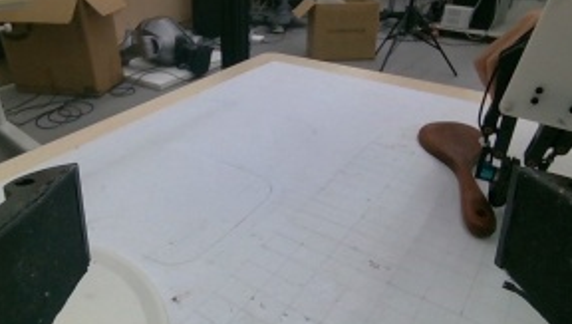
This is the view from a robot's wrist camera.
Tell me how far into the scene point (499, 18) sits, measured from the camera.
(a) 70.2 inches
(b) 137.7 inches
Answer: (b)
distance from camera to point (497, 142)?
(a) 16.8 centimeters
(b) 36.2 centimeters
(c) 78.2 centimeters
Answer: (b)
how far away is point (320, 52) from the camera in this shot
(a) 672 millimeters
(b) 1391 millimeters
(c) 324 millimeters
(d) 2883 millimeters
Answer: (d)
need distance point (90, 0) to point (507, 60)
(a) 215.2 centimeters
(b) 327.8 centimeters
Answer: (a)
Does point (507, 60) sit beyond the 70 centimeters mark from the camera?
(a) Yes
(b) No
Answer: (b)
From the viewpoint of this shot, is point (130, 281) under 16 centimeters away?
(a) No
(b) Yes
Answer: (a)
